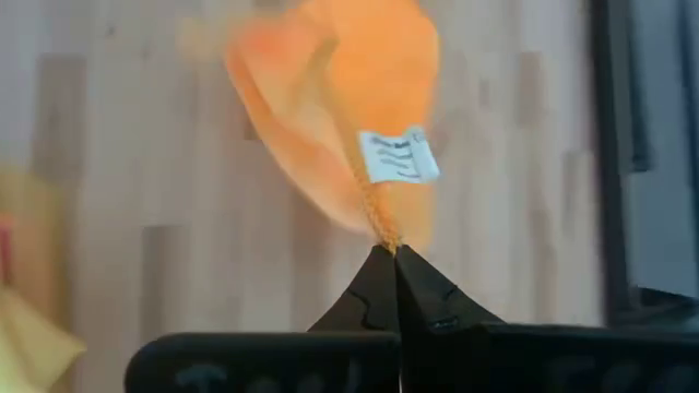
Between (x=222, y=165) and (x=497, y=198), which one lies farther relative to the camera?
(x=497, y=198)

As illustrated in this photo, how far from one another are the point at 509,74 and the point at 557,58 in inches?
2.78

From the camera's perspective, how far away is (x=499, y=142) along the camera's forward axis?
0.40 meters

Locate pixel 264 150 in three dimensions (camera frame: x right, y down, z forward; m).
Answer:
(-0.083, -0.047, 0.343)

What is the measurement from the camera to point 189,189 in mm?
326

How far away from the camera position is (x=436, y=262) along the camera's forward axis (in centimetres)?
37.0

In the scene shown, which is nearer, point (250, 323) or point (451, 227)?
point (250, 323)

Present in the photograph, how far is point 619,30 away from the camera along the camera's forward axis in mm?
422

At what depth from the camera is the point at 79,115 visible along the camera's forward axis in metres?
0.31

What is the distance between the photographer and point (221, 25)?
1.126 ft

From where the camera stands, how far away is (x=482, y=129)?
1.288 feet

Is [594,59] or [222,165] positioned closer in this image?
[222,165]

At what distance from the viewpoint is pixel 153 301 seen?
1.028ft

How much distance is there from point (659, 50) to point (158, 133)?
0.59 metres

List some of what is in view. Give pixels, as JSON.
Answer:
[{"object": "small white label", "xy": [399, 156]}]

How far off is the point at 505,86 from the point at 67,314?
48.5 cm

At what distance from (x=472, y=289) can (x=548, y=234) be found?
0.11 meters

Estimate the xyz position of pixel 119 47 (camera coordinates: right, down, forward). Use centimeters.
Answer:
(-21.2, -13.9, 32.3)
